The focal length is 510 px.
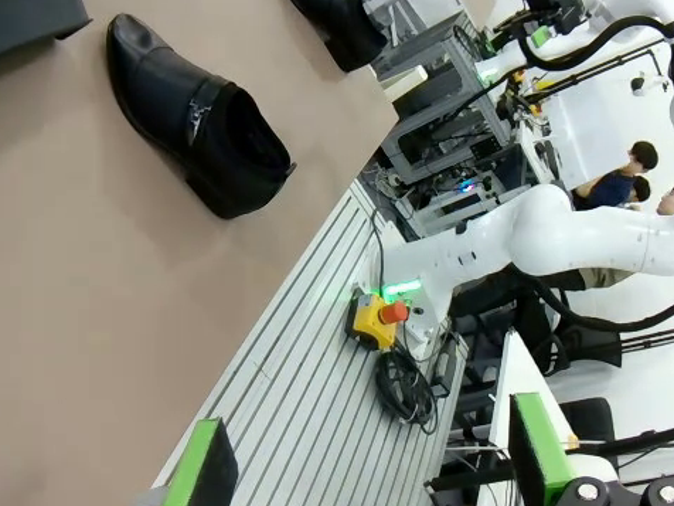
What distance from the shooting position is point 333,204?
0.77m

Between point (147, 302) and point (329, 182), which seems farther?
point (329, 182)

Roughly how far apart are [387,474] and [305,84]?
698mm

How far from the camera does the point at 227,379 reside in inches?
26.82

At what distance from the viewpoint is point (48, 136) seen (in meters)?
0.43

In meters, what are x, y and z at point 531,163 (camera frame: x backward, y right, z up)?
(-2.498, 0.998, 0.466)

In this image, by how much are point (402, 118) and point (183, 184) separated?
8.401 feet

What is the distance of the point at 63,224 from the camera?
0.42 meters

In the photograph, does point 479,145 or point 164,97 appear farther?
point 479,145

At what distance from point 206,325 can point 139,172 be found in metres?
0.17

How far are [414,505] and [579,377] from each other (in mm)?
2267

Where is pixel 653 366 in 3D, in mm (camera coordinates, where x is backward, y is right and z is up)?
(-2428, 1749, -618)

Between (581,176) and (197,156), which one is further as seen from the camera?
(581,176)

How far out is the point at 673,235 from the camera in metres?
0.75

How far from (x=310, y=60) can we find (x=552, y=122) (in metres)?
2.58

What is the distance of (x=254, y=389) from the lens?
71.3 cm

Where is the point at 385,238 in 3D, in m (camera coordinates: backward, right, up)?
(-1.119, 0.106, 0.031)

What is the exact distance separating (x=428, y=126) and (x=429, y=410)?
7.354 feet

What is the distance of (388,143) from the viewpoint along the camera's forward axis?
297.0 centimetres

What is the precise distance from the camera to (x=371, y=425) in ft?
2.94

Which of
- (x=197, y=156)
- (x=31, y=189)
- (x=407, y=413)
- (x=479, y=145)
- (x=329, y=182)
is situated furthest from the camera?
(x=479, y=145)

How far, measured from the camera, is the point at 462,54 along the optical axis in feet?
7.78

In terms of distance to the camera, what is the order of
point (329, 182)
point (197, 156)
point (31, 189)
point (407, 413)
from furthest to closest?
point (407, 413), point (329, 182), point (197, 156), point (31, 189)
